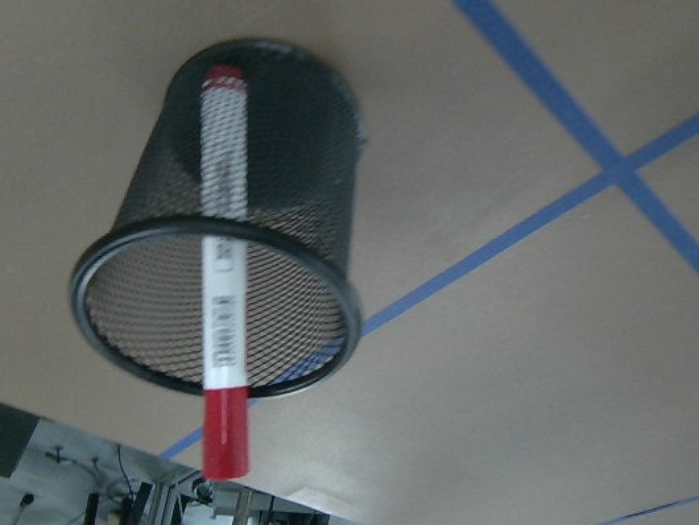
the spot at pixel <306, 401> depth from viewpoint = 0.45m
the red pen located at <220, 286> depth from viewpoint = 0.20m
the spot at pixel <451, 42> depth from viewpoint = 0.24m
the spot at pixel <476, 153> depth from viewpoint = 0.28m
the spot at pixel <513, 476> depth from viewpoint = 0.54m
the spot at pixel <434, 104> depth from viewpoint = 0.26m
